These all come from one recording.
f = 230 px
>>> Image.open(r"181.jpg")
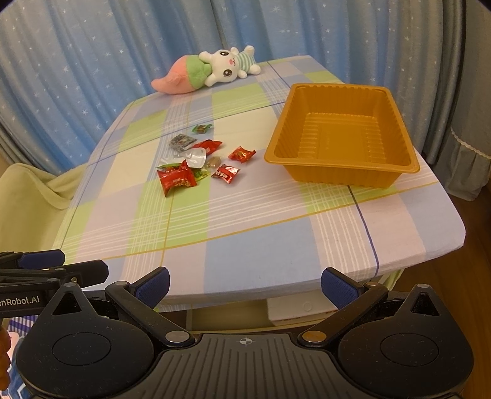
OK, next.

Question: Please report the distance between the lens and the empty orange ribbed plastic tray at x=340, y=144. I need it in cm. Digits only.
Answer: 40.0

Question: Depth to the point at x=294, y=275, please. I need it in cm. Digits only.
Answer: 26.9

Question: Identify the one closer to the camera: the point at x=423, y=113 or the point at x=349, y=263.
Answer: point at x=349, y=263

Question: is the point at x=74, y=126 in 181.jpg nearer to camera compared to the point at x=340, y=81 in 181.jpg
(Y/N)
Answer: N.

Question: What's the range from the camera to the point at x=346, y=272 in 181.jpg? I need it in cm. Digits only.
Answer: 25.3

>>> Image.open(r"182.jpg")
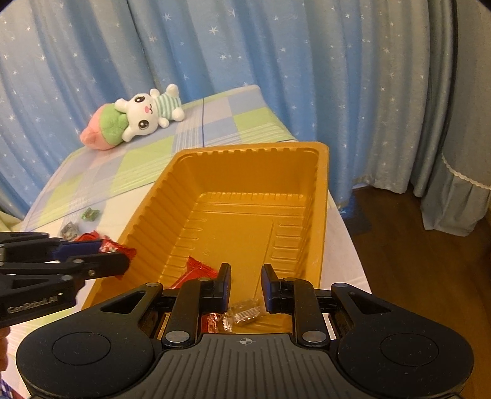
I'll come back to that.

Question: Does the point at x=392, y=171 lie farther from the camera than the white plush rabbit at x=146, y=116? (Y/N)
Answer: Y.

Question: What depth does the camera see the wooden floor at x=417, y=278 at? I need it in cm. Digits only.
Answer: 81.1

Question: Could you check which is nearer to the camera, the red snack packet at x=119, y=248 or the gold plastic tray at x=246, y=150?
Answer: red snack packet

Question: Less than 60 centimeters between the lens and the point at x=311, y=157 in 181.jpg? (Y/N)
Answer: Y.

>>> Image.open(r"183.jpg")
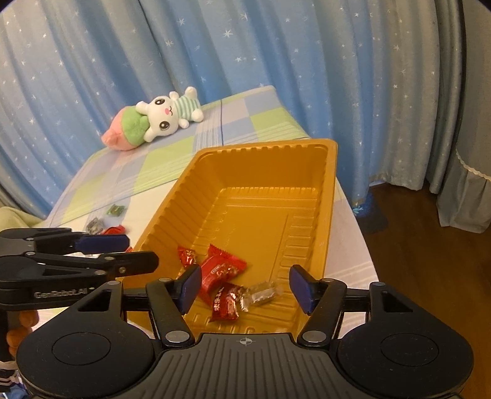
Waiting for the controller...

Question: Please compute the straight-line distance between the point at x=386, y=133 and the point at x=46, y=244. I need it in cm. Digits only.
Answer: 129.8

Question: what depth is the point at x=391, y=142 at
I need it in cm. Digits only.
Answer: 102.9

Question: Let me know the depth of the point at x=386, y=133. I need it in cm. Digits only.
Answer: 100.9

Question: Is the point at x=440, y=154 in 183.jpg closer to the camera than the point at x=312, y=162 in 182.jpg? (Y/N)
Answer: N.

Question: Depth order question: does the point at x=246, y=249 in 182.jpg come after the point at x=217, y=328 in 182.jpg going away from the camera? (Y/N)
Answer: Y.

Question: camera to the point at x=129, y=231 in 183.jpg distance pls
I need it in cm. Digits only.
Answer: 39.2

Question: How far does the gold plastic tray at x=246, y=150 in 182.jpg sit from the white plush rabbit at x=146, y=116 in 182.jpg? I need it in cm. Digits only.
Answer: 40.5

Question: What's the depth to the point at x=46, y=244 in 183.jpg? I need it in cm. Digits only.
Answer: 14.9

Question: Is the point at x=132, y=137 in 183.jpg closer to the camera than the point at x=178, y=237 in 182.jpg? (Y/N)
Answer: N.

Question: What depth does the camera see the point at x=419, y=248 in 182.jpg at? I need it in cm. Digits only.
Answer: 90.6

